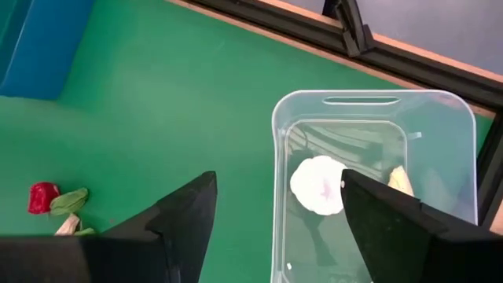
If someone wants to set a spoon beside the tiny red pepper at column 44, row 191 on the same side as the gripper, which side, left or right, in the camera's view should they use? right
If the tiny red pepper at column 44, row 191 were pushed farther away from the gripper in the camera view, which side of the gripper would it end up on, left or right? left
